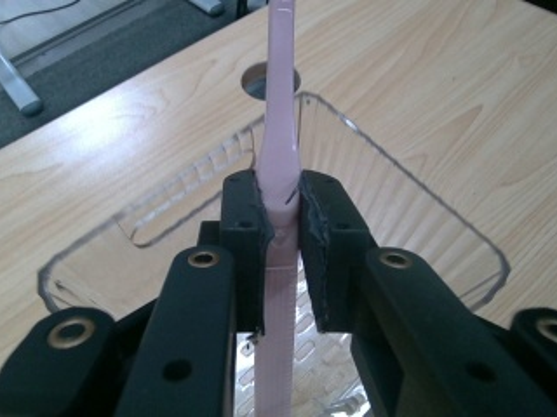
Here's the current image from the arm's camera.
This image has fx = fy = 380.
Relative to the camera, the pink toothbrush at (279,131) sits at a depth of 0.097 metres.
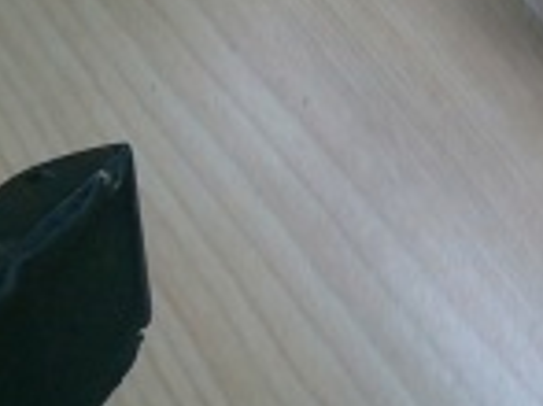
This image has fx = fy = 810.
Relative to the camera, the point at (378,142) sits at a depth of 0.222 metres.
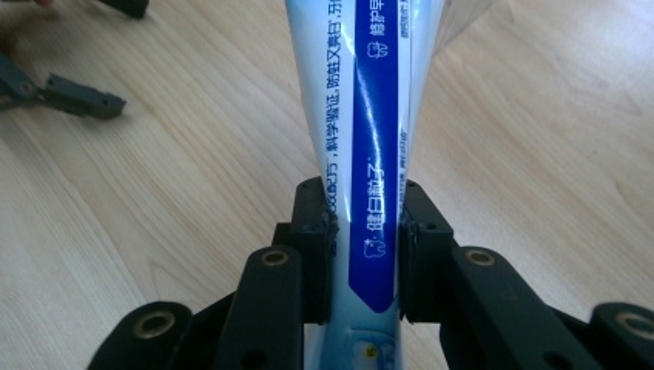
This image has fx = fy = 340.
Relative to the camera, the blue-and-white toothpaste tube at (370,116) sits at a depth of 0.081 metres.
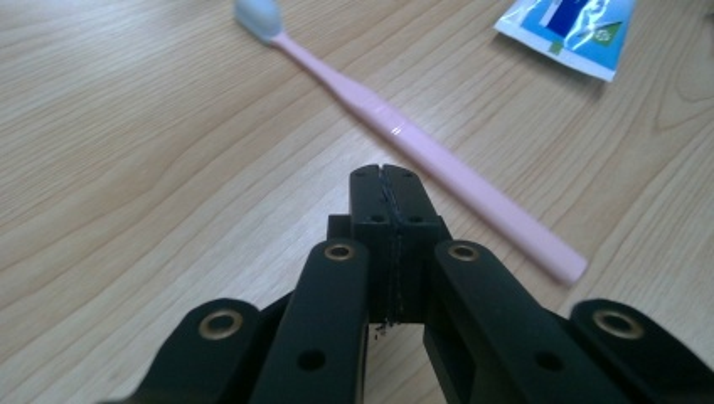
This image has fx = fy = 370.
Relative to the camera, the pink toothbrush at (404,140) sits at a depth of 0.154 metres.
